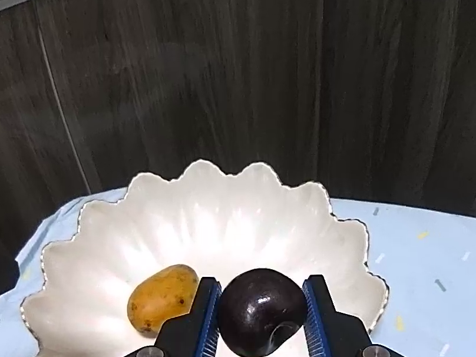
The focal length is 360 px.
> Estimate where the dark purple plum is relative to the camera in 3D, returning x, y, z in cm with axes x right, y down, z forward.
0.0, 3.4, 9.9
